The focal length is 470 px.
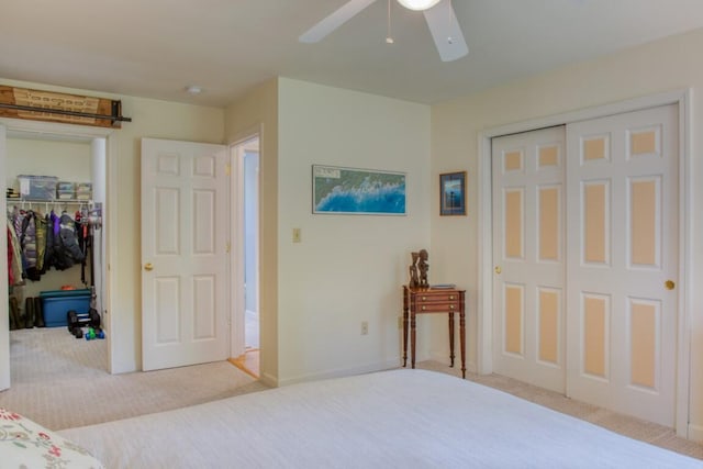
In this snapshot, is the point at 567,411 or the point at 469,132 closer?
the point at 567,411

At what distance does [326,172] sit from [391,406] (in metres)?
2.40

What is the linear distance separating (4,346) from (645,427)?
4.38 m

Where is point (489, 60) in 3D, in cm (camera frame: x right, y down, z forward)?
(92, -115, 312)

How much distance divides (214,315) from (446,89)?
281cm

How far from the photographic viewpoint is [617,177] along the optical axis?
302 centimetres

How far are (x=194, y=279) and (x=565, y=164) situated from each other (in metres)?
3.16

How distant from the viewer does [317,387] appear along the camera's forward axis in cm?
176

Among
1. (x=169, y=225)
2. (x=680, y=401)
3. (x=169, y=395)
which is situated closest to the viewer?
(x=680, y=401)

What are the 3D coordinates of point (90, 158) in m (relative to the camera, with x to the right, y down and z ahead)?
(-3.60, -1.05, 6.48)

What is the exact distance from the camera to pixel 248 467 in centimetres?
115

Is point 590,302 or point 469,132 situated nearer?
point 590,302

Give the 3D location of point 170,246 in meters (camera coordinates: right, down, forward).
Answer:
(-1.57, 0.10, 4.07)

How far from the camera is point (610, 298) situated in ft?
10.1

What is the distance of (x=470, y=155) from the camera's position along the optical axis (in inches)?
156

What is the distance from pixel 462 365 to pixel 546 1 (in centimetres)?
258

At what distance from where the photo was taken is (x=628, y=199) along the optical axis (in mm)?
2971

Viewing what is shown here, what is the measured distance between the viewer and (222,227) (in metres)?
4.30

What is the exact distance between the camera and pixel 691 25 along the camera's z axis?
259cm

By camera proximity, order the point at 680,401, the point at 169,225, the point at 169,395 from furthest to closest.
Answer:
the point at 169,225, the point at 169,395, the point at 680,401

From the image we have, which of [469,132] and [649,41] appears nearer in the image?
[649,41]

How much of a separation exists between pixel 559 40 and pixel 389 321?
2.46m

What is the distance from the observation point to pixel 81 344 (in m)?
4.90
